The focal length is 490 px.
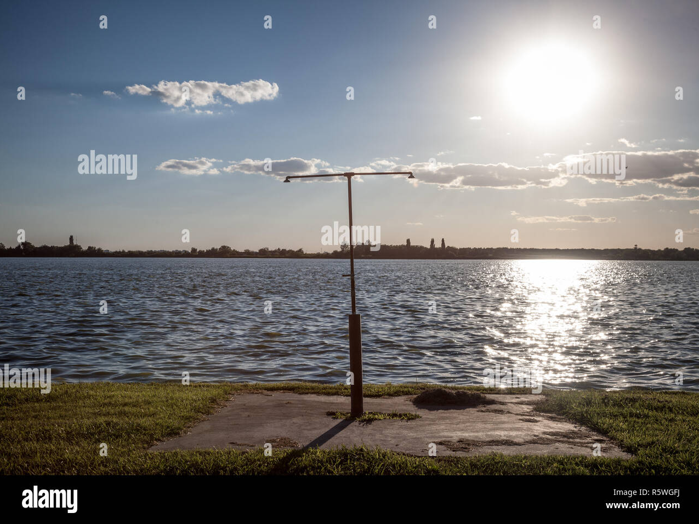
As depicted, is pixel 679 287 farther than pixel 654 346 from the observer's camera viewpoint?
Yes

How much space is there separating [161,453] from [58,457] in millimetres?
1652

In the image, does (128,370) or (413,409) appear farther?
(128,370)

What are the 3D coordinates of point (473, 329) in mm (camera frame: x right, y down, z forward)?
(8363, 4539, 33101)

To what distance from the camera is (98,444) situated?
909cm

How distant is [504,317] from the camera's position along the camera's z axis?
40.7 metres

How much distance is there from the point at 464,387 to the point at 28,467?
1240 cm

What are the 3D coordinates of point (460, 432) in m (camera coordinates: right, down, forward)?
(2.26, 3.46, 9.96)

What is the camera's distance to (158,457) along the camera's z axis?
26.7 feet

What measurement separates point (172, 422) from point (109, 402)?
3.28m

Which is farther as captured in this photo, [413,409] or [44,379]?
[44,379]

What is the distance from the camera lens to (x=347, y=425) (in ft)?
33.9

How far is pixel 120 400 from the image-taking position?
1289cm

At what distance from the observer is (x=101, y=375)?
63.1 feet

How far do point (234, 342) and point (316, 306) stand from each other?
65.1 ft

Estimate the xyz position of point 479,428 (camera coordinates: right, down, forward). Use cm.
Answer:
(273, 350, 1029)

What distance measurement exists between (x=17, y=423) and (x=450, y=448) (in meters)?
9.18

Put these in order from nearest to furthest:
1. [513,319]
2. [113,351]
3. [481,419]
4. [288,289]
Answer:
[481,419], [113,351], [513,319], [288,289]

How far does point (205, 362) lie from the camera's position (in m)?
21.9

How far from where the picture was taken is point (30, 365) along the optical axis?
67.6ft

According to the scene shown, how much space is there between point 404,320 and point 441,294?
1063 inches

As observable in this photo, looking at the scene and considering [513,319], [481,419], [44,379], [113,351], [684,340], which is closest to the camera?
[481,419]

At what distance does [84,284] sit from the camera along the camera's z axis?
7612cm
